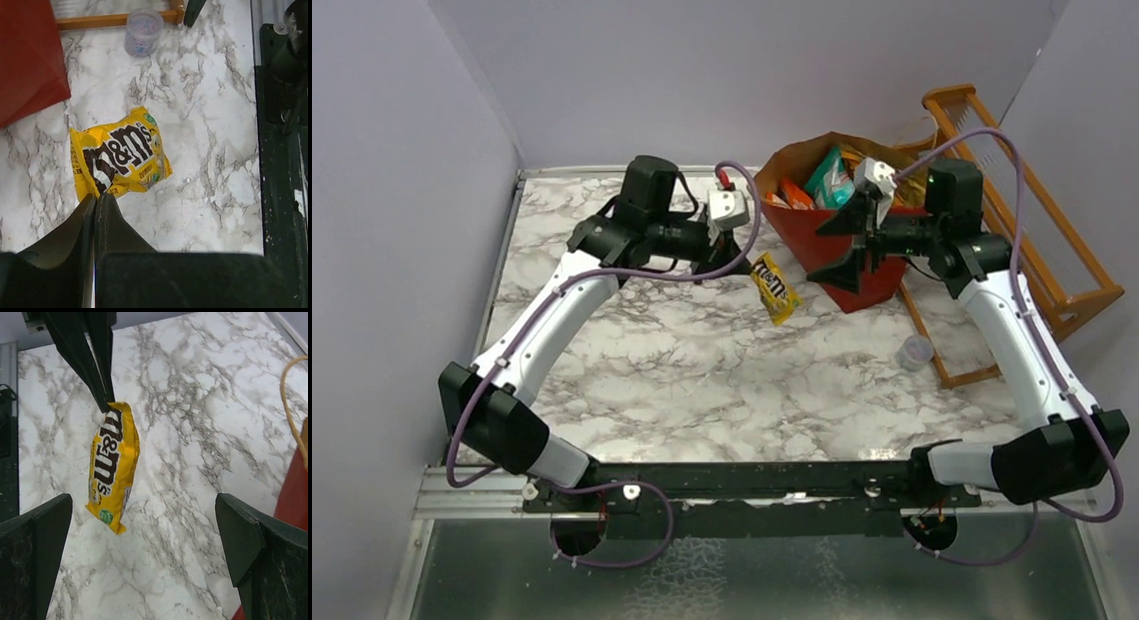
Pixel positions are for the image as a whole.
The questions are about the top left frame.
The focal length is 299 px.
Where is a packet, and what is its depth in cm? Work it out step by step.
Position in the image: (122, 158)
Endpoints: (106, 124), (127, 192)
Size in the image = √((127 − 106)² + (192 − 124)²) = 71 px
Physical size ≈ 4.2 cm
Distance = focal length × physical size ÷ size in the image = 299 × 4.2 ÷ 71 = 17.7 cm
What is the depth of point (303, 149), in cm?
46.8
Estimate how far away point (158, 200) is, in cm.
43.9
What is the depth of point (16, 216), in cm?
42.4
